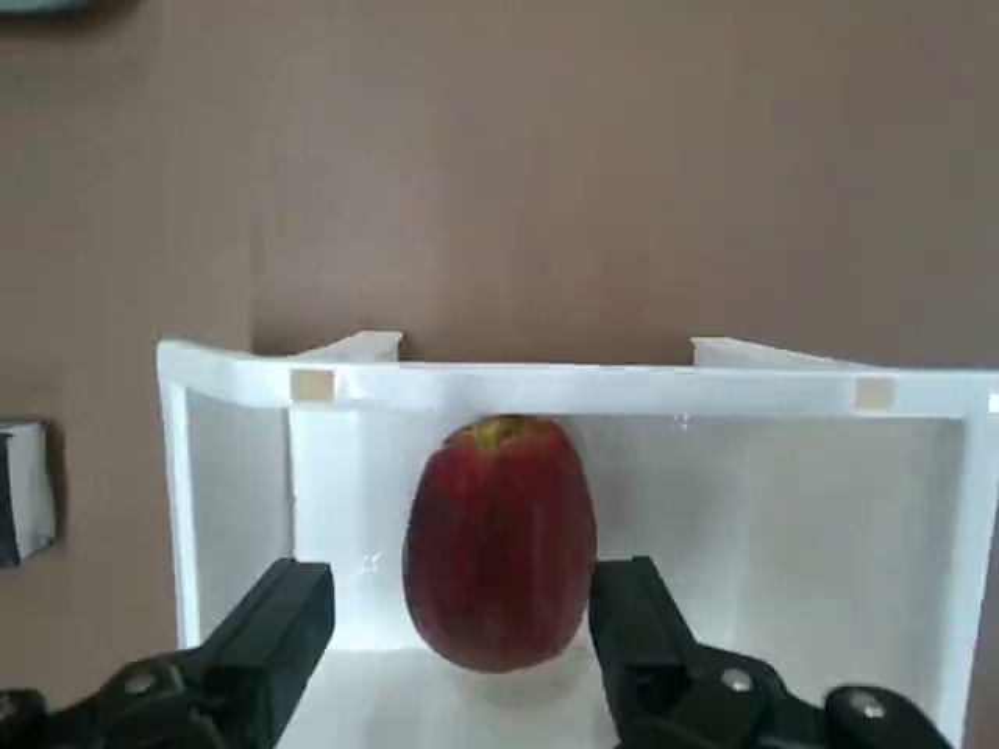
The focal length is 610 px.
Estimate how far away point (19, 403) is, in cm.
24.5
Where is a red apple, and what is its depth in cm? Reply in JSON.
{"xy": [501, 534], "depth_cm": 18.7}
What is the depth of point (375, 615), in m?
0.262
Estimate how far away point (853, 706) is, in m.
0.087
